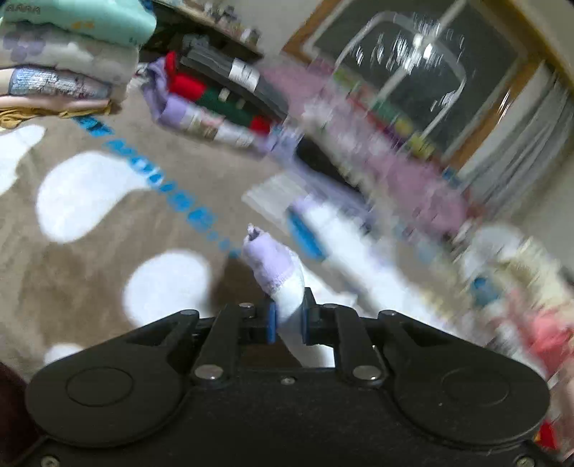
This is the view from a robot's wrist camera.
(1) camera to the point at (136, 242) distance pls
Measure in centimeters.
Solution: 18.8cm.
(2) At what distance from the camera does the point at (485, 91) appear? Measure in centimeters.
Solution: 138.0cm.
(3) For this image, is the camera closer to the point at (129, 206) or not, when compared with the point at (485, 231)? (Y/N)
Solution: Y.
(4) what is distance of the point at (121, 110) to the camera
Measure in centimeters.
Solution: 29.8cm.
